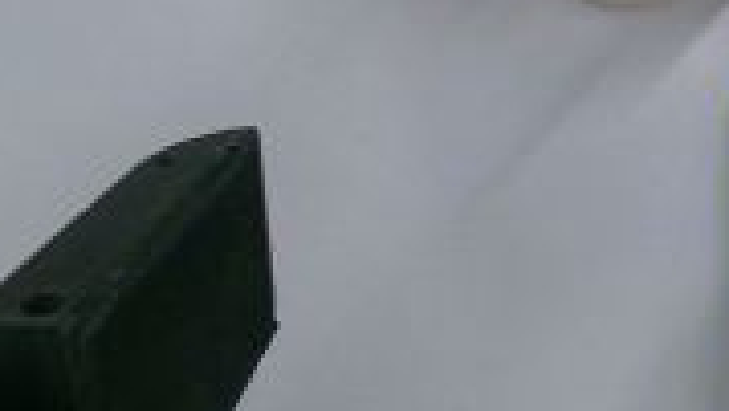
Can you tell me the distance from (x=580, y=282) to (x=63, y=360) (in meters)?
0.186

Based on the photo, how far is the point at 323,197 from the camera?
0.878ft

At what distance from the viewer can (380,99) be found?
0.276 m

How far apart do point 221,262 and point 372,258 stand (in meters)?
0.169

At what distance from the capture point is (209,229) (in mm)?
85

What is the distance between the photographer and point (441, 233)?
0.253 m

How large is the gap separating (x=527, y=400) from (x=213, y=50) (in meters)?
0.155

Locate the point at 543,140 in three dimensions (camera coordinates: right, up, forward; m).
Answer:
(0.053, 0.019, 0.255)

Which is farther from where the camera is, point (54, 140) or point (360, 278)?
point (54, 140)

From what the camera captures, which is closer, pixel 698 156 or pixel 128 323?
pixel 128 323

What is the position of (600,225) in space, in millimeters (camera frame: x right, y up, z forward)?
(65, -6, 239)

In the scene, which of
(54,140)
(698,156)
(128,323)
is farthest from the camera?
(54,140)

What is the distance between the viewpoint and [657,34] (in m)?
0.257

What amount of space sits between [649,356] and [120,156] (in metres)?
0.173

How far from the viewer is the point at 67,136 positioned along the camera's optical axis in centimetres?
30.3

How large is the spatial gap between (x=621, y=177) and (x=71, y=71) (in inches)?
7.34

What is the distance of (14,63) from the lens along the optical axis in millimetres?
322

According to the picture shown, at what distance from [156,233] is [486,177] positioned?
185 mm

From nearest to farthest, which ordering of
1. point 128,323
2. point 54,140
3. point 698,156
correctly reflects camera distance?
1. point 128,323
2. point 698,156
3. point 54,140

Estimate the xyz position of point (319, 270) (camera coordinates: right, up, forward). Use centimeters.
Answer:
(-1.1, -1.8, 25.9)

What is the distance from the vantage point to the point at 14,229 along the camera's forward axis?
0.965 feet

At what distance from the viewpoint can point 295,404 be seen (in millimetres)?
245
